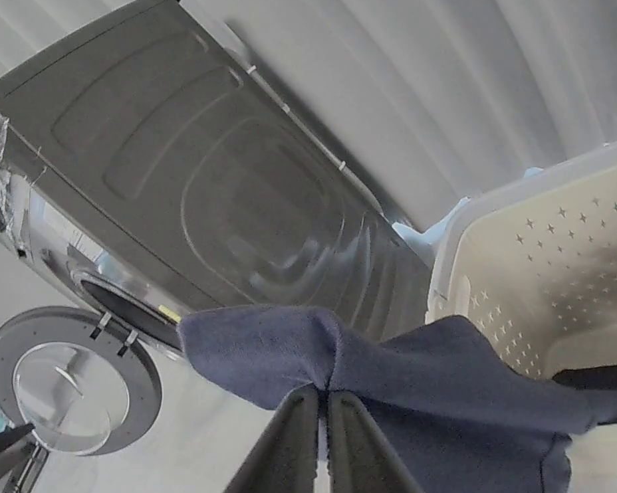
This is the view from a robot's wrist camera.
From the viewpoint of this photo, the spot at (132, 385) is 78.7 centimetres away.
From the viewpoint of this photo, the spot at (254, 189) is 50.3 centimetres away.
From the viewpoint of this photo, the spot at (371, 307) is 62.1 centimetres away.
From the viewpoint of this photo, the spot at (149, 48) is 42.3 centimetres away.
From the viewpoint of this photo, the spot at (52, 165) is 31.8 centimetres away.
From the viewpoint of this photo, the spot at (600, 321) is 44.9 centimetres away.
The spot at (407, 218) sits 86.8 centimetres from the camera.
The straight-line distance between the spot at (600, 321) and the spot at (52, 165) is 78.8 centimetres.
